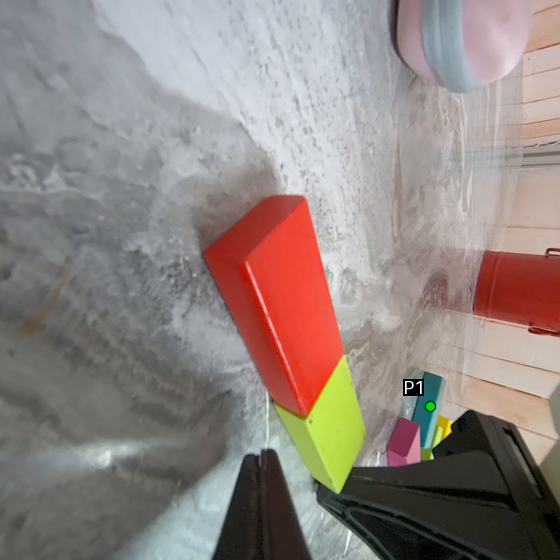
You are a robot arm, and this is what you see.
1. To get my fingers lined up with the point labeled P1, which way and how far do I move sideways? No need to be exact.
Approximately 15 centimeters right.
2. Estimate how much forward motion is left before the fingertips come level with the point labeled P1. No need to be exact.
Around 14 centimeters forward.
